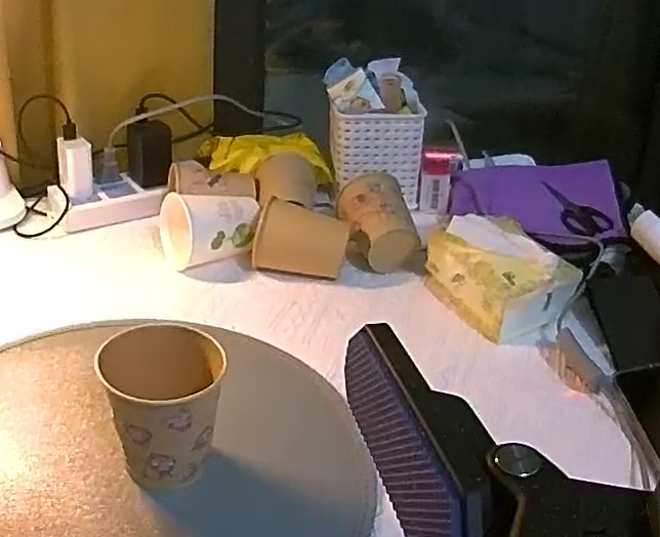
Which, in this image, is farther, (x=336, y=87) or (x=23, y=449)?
(x=336, y=87)

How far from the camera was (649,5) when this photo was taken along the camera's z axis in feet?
3.276

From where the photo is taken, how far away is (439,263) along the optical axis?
564 millimetres

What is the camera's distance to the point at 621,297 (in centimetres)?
52.4

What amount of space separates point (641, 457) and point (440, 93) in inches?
26.21

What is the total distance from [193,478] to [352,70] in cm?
47.7

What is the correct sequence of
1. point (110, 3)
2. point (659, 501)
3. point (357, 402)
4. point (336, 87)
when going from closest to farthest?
point (659, 501), point (357, 402), point (110, 3), point (336, 87)

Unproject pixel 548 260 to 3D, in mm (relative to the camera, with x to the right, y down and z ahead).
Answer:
(180, -1, 498)

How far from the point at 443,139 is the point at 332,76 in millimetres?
153

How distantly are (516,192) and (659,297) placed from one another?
0.216 metres

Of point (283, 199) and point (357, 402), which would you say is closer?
point (357, 402)

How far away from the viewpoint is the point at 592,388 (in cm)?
45.5

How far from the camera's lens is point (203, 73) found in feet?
2.206

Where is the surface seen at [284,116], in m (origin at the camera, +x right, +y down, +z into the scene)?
(-0.053, -0.183, 0.750)

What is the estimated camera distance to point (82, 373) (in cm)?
43.8

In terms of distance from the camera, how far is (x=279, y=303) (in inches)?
21.66

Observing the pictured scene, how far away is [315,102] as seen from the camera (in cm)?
80.4

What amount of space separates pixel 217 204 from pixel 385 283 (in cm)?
17.2

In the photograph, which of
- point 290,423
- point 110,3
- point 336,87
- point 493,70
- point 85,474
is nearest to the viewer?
point 85,474

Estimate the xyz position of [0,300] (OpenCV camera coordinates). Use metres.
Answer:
(-0.283, 0.035, 0.498)

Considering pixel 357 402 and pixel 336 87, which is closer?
pixel 357 402

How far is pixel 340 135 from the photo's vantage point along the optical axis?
2.190 ft

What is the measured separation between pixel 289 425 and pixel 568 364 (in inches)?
8.94
